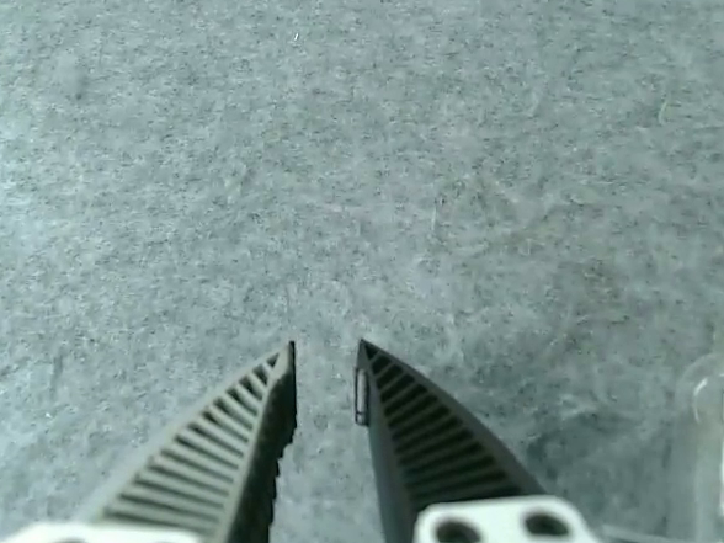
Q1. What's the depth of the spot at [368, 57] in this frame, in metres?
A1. 0.237

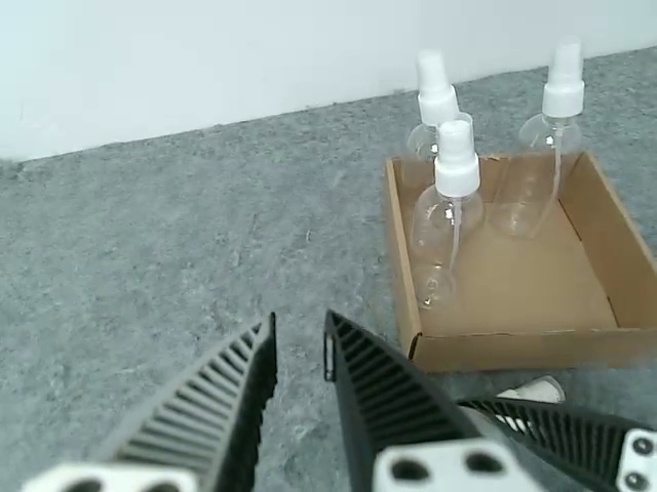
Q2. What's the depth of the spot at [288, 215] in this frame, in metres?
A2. 0.427

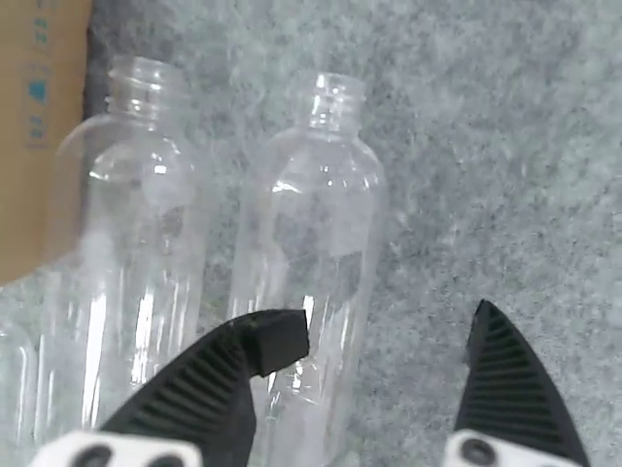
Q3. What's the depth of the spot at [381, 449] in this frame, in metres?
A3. 0.166

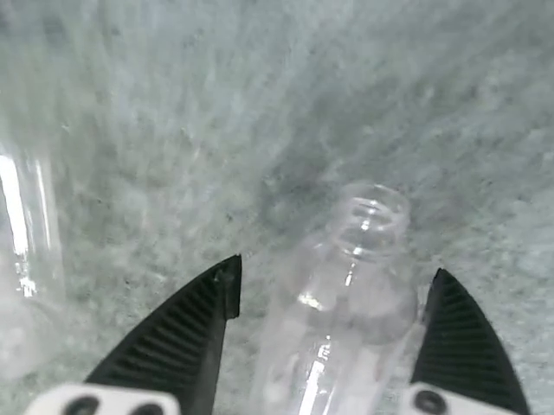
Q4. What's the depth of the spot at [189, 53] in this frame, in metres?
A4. 0.109

